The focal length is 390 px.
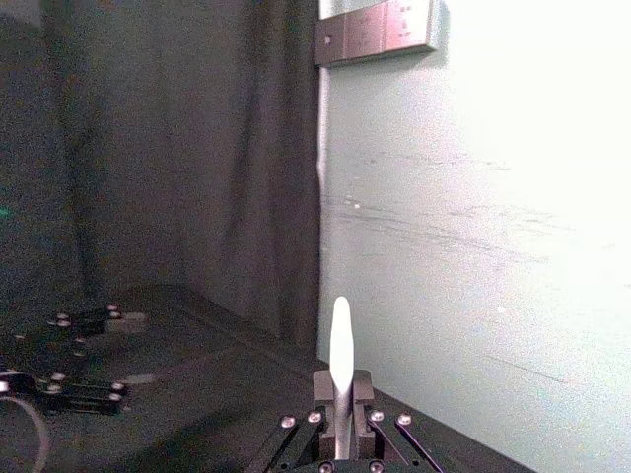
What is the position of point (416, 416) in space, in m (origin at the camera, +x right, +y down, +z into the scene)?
(0.108, 0.191, 0.412)

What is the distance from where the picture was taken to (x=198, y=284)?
88.0cm

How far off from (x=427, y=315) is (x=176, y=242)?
54.4 cm

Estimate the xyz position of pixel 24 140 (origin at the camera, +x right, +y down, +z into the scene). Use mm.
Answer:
(-479, -160, 633)

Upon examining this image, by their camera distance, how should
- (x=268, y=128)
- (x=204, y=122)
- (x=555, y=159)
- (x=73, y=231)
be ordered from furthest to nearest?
(x=268, y=128)
(x=204, y=122)
(x=73, y=231)
(x=555, y=159)

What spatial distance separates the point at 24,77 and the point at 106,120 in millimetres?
130

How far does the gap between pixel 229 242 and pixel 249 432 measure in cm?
53.0

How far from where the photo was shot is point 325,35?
0.803 metres

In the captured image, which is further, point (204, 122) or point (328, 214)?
point (328, 214)

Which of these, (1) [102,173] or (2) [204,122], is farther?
(2) [204,122]

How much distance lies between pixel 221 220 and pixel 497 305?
58.0 centimetres

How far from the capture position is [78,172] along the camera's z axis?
2.292 feet

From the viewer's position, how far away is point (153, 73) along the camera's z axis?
0.724m

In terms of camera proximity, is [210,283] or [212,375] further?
[210,283]

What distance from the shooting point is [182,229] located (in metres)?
0.834

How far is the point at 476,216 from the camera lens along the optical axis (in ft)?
2.222

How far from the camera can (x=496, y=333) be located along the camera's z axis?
2.226 feet

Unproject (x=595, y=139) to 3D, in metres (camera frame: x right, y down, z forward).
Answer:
(0.399, -0.140, 0.548)

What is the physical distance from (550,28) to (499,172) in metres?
0.219

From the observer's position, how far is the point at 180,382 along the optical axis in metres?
0.483

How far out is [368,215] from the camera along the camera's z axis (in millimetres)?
836

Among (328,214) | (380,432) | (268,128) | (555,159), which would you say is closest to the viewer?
(380,432)

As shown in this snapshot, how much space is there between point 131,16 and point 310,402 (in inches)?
27.76
